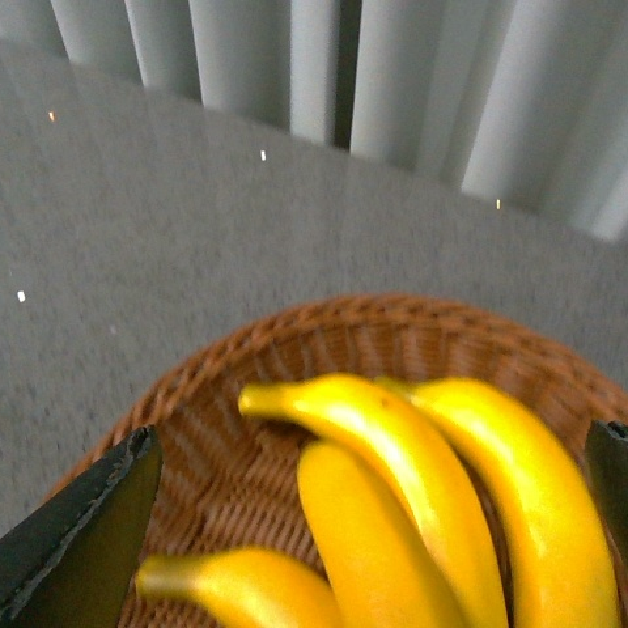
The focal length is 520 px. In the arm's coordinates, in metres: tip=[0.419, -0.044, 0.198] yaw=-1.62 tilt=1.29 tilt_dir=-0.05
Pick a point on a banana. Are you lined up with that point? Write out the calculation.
Banana: at (251, 588)
Going straight down, the gripper lands at: (323, 620)
Gap right in the picture ≈ -0.028 m
Gap up in the picture ≈ 0.011 m
Picture right, in the arm's axes = (cos(yaw), sin(yaw)) = (cos(-1.62), sin(-1.62)) = (-0.049, -0.999)
Picture up, in the arm's axes = (-sin(yaw), cos(yaw)) = (0.999, -0.049)
Move = gap right × picture right + gap up × picture up = -0.028 × (-0.049, -0.999) + 0.011 × (0.999, -0.049) = (0.012, 0.027) m
New position = tip + move = (0.419, -0.044) + (0.012, 0.027) = (0.431, -0.017) m
Length of the move = √(0.012² + 0.027²) = 0.030 m
Lined up (within 0.02 m)? 0.030 ≥ 0.02, so no
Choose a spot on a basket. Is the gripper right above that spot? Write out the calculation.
Basket: at (228, 480)
Going straight down, the gripper lands at: (323, 620)
Gap right in the picture ≈ -0.047 m
Gap up in the picture ≈ 0.071 m
Picture right, in the arm's axes = (cos(yaw), sin(yaw)) = (cos(-1.62), sin(-1.62)) = (-0.049, -0.999)
Picture up, in the arm's axes = (-sin(yaw), cos(yaw)) = (0.999, -0.049)
Move = gap right × picture right + gap up × picture up = -0.047 × (-0.049, -0.999) + 0.071 × (0.999, -0.049) = (0.073, 0.043) m
New position = tip + move = (0.419, -0.044) + (0.073, 0.043) = (0.492, -0.001) m
Length of the move = √(0.073² + 0.043²) = 0.085 m
Lined up (within 0.02 m)? 0.085 ≥ 0.02, so no
